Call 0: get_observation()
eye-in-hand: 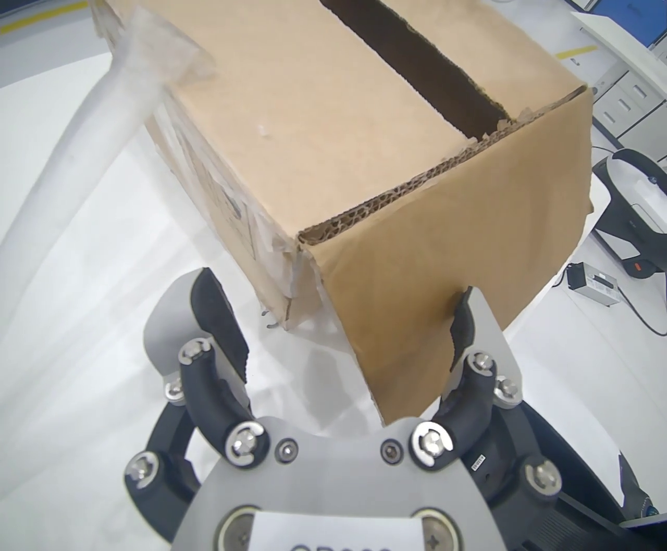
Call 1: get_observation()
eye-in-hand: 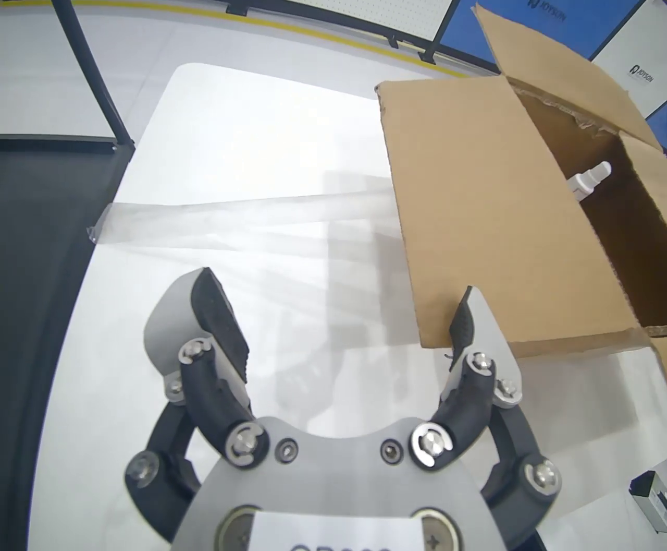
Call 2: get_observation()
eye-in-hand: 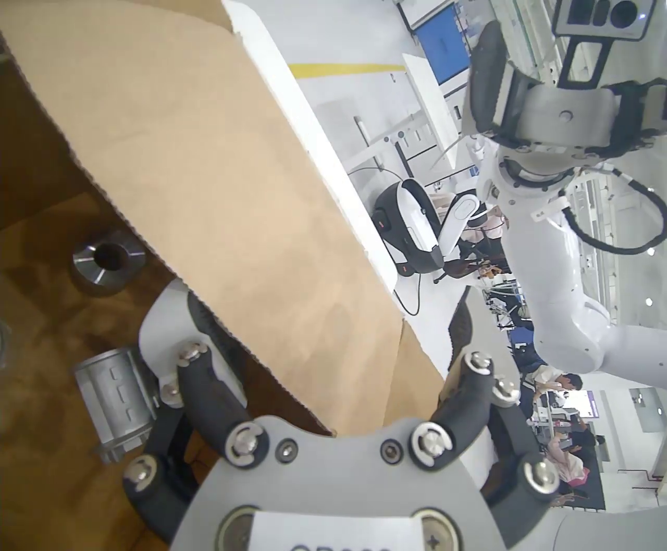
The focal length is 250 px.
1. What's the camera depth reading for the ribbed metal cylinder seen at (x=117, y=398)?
14.3 centimeters
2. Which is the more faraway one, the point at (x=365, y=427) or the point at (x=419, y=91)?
the point at (x=419, y=91)
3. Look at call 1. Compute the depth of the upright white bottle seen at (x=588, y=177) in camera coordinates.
24.3 centimeters
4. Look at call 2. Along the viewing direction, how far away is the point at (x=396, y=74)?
321.8 centimeters
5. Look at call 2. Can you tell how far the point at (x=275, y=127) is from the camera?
14.2 centimeters
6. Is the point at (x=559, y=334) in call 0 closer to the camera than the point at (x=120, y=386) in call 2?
no
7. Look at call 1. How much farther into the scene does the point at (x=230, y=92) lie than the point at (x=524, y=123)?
16.7 centimeters
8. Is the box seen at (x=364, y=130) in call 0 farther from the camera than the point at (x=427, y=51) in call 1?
no
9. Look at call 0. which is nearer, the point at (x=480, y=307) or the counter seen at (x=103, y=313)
the point at (x=480, y=307)
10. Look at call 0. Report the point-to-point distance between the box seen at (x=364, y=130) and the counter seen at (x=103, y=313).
24.3 centimeters
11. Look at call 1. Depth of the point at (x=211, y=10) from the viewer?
158.8 centimeters
